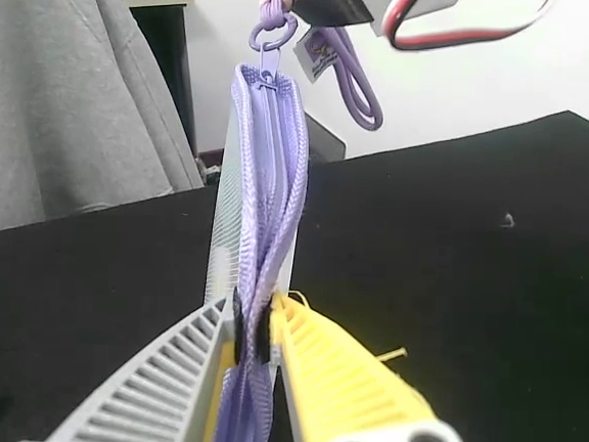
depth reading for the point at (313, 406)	9 cm
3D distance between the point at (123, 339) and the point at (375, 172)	33 cm
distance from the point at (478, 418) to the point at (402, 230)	20 cm
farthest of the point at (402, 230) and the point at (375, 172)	the point at (375, 172)
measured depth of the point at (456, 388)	33 cm
